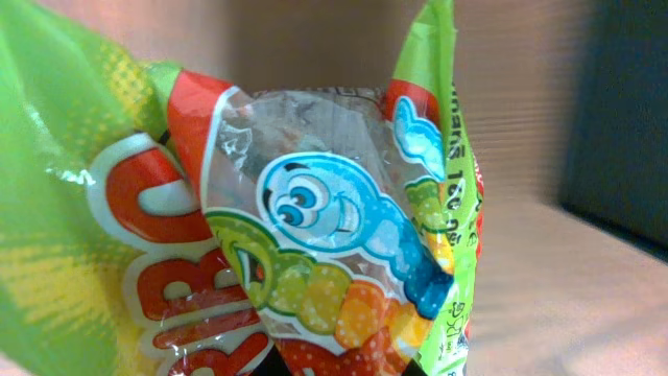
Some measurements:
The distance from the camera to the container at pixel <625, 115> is 13.6 cm.
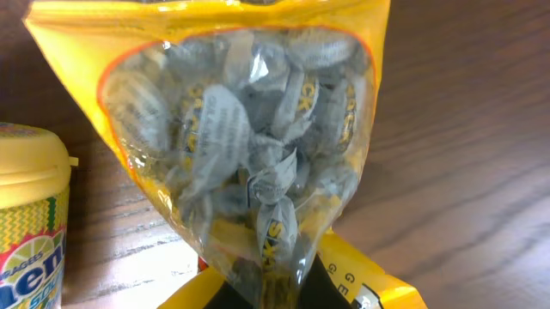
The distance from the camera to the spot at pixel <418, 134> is 13.9 cm.
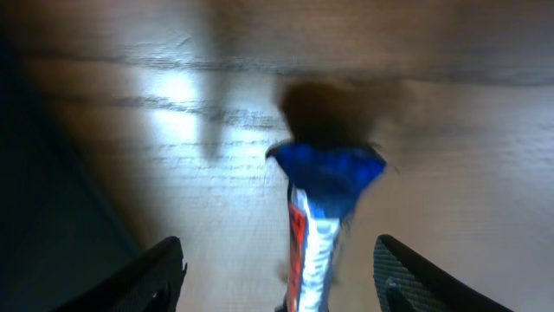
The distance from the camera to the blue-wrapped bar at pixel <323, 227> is 8.8 cm.
